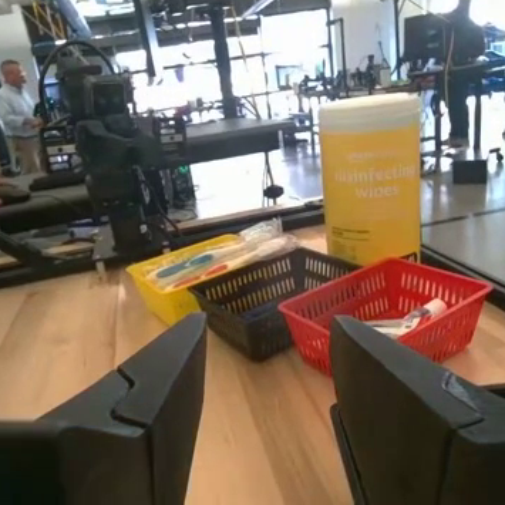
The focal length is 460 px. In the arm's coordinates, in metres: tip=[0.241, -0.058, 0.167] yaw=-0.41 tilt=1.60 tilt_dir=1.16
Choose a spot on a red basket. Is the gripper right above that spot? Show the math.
Red basket: at (381, 292)
Going straight down, the gripper lands: below the image
Gap right in the image ≈ 0.119 m
Gap up in the image ≈ 0.333 m
Image right, in the arm's axes = (cos(yaw), sin(yaw)) = (cos(-0.41), sin(-0.41)) = (0.917, -0.399)
Image up, in the arm's axes = (-sin(yaw), cos(yaw)) = (0.399, 0.917)
Move = gap right × image right + gap up × image up = 0.119 × (0.917, -0.399) + 0.333 × (0.399, 0.917) = (0.242, 0.258) m
New position = tip + move = (0.241, -0.058) + (0.242, 0.258) = (0.483, 0.200) m
Length of the move = √(0.242² + 0.258²) = 0.354 m
Lined up (within 0.02 m)? 0.354 ≥ 0.02, so no
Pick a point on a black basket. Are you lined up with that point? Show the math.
Black basket: at (242, 296)
Going straight down, the gripper lands: below the image
Gap right in the image ≈ -0.024 m
Gap up in the image ≈ 0.371 m
Image right, in the arm's axes = (cos(yaw), sin(yaw)) = (cos(-0.41), sin(-0.41)) = (0.917, -0.399)
Image up, in the arm's axes = (-sin(yaw), cos(yaw)) = (0.399, 0.917)
Move = gap right × image right + gap up × image up = -0.024 × (0.917, -0.399) + 0.371 × (0.399, 0.917) = (0.126, 0.350) m
New position = tip + move = (0.241, -0.058) + (0.126, 0.350) = (0.367, 0.292) m
Length of the move = √(0.126² + 0.350²) = 0.372 m
Lined up (within 0.02 m)? 0.372 ≥ 0.02, so no
